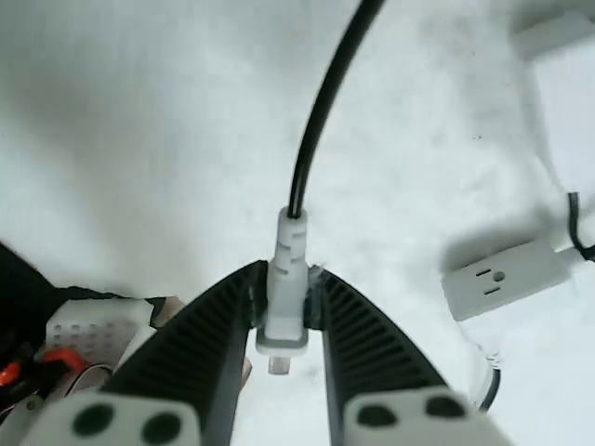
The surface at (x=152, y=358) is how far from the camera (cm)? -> approx. 9.0cm
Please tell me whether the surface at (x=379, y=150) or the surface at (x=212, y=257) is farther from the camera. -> the surface at (x=212, y=257)
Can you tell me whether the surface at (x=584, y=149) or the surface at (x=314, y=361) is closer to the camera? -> the surface at (x=584, y=149)
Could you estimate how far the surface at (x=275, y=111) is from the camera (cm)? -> approx. 16.8cm
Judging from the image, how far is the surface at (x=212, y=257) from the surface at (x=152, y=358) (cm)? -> approx. 12.4cm
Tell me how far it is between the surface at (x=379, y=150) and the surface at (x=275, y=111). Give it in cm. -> approx. 4.5cm
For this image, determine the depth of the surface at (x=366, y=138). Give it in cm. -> approx. 17.0cm
